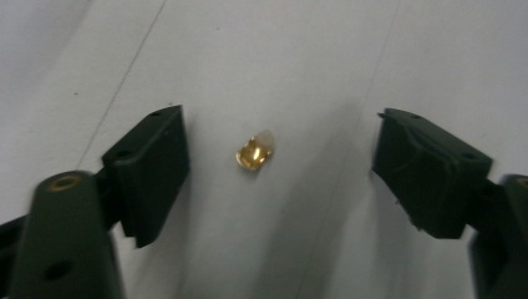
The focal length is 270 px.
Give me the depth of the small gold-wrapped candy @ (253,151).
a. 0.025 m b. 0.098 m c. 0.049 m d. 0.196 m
b
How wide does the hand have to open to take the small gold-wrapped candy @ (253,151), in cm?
1.0 cm
